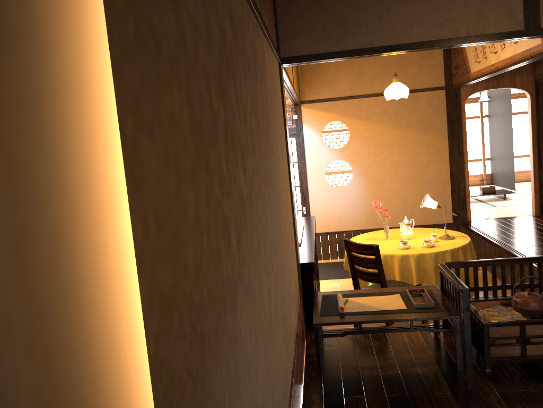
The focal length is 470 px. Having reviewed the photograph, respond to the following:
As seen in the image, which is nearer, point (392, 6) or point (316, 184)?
point (392, 6)

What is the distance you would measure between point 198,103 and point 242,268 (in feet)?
1.63

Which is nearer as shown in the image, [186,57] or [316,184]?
[186,57]

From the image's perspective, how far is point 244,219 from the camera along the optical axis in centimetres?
132

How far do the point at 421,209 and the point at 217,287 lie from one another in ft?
21.9

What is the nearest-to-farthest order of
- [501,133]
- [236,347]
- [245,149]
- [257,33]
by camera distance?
[236,347]
[245,149]
[257,33]
[501,133]

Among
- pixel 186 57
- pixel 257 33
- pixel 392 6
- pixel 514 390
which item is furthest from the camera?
pixel 392 6

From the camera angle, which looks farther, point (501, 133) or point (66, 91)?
point (501, 133)

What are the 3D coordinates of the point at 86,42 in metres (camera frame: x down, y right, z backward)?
(-0.19, -0.24, -0.61)

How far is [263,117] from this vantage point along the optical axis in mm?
2022

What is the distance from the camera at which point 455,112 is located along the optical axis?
22.9 feet

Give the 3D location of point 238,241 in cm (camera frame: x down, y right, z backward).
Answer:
(13, -8, -121)

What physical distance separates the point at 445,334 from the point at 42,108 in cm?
338

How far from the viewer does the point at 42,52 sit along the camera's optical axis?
0.50m

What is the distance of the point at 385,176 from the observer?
7179 mm

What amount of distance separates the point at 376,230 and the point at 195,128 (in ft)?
21.9

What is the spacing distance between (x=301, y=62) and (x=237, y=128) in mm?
2128

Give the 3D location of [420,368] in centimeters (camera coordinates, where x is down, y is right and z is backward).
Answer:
(109, 92, -289)

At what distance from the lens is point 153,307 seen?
593 mm

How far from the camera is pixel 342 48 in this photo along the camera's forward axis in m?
3.29

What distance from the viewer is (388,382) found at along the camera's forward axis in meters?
2.76

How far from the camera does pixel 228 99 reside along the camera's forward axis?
1232 mm

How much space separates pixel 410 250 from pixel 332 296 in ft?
5.61
